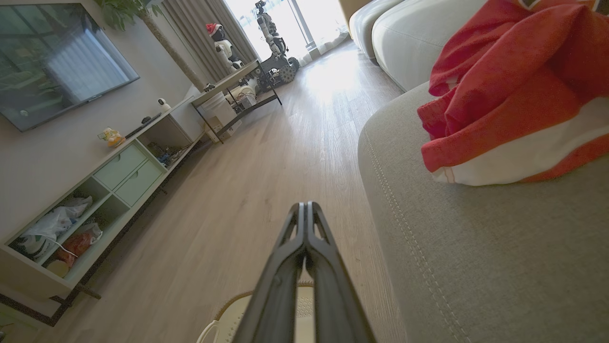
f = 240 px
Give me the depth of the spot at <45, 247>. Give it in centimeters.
roughly 113.6 cm

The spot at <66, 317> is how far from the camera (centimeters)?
roughly 119.5 cm

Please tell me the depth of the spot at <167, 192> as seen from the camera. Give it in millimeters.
roughly 2026 mm

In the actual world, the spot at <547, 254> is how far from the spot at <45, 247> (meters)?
roughly 1.800 m

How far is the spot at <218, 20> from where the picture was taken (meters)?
roughly 3.189 m

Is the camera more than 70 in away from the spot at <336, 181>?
no

